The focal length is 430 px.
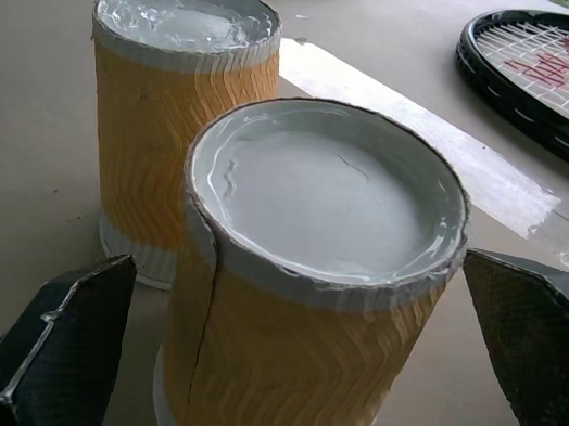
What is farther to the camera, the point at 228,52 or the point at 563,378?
the point at 228,52

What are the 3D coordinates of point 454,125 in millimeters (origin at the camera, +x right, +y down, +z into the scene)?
(98, -51, 255)

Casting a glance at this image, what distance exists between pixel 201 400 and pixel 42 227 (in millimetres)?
104

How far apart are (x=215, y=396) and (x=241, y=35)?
0.290 ft

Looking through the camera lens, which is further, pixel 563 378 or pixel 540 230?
pixel 540 230

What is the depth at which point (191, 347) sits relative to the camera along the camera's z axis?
0.083m

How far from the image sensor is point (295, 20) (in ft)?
1.085

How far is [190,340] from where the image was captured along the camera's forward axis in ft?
0.272

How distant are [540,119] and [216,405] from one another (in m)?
0.250

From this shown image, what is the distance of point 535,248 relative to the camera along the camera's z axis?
0.623ft

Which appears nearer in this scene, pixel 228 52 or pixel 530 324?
pixel 530 324

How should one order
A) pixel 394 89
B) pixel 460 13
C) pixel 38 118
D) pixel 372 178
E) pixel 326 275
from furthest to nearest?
1. pixel 460 13
2. pixel 394 89
3. pixel 38 118
4. pixel 372 178
5. pixel 326 275

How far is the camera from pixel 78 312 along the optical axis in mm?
70

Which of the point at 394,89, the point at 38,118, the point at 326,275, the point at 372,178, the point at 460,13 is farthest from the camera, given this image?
the point at 460,13

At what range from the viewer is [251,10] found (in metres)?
0.124

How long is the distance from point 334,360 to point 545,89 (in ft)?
0.960

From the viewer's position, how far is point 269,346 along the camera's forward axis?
7.1 cm

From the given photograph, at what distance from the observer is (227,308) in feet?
0.233

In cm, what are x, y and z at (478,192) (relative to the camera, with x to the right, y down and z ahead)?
(9.3, -1.0, 21.2)

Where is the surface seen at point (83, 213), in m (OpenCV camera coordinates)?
(-0.078, 0.000, 0.162)

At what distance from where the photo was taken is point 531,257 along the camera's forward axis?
186 millimetres

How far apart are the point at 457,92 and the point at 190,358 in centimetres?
26.3

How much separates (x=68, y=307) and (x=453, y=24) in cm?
40.0
